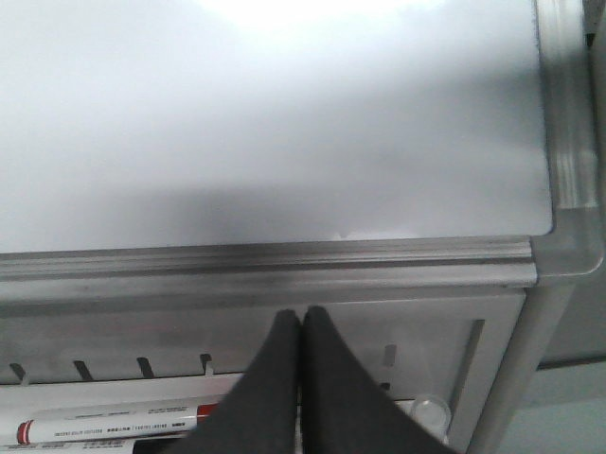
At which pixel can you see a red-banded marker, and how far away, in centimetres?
114,420, 30cm
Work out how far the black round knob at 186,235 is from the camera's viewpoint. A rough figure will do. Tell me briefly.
I don't see the black round knob anywhere in the frame.
